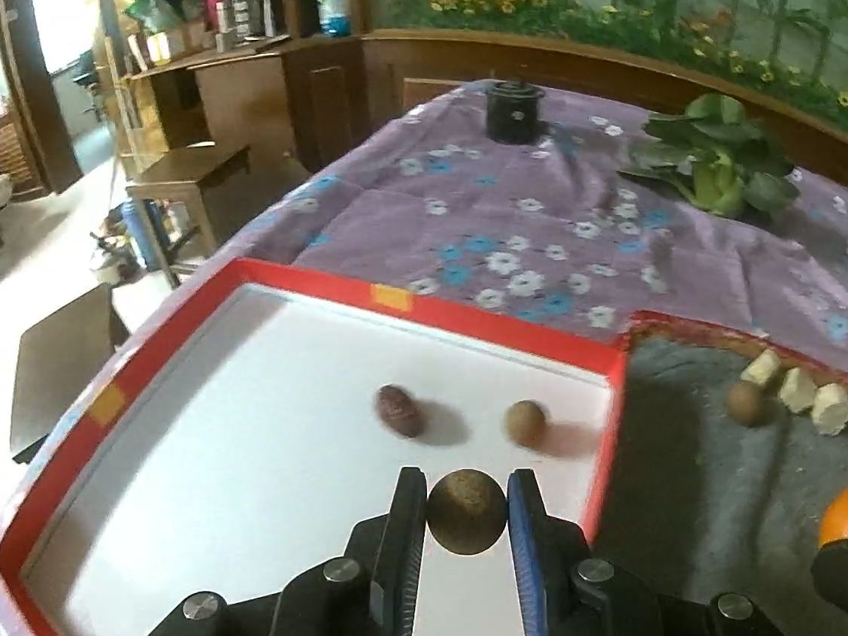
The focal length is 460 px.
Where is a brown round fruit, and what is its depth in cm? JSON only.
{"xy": [467, 506], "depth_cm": 11.5}
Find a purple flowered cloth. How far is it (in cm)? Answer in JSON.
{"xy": [538, 234], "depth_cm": 35.0}
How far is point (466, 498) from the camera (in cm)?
11.5
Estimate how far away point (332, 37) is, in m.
1.116
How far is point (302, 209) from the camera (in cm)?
35.8
